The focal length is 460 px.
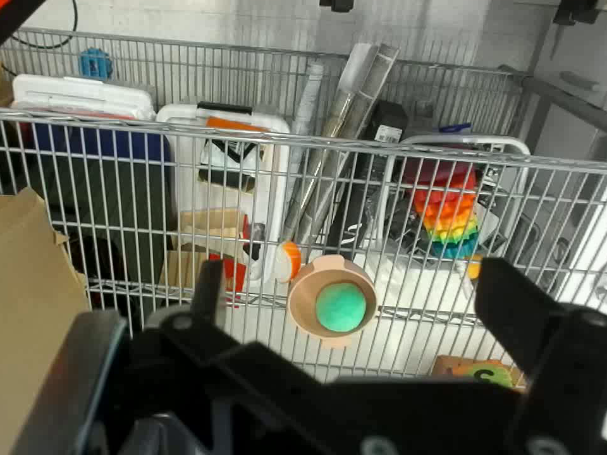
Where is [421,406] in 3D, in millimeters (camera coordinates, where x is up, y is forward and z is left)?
(-34, 91, -22)

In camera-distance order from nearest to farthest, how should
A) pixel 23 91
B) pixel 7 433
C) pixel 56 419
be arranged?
pixel 56 419 < pixel 7 433 < pixel 23 91

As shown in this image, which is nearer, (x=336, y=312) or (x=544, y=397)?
(x=544, y=397)

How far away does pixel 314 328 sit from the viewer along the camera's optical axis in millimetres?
648

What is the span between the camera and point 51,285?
0.609 meters

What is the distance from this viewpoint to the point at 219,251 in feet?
3.325

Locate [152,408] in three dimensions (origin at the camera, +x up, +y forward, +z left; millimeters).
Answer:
(-45, 113, 38)

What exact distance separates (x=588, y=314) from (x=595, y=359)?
29 millimetres

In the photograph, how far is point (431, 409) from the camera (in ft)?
0.294

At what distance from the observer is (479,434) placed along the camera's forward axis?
0.276ft

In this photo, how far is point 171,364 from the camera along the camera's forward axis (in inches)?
4.29

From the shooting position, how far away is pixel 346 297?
629 mm

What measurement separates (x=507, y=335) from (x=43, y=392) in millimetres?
126

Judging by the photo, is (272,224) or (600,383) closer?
(600,383)

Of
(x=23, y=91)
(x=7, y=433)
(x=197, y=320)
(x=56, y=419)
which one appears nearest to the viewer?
(x=56, y=419)

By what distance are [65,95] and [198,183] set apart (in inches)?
12.76

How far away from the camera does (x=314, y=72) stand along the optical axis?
1.154m

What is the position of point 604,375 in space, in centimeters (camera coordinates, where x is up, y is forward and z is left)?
(-2.8, 9.3, -5.7)

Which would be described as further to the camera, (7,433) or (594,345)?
(7,433)

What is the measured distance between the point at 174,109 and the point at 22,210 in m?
0.467

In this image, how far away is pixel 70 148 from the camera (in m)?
0.901

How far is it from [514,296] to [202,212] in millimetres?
952

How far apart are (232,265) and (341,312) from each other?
44.4 cm
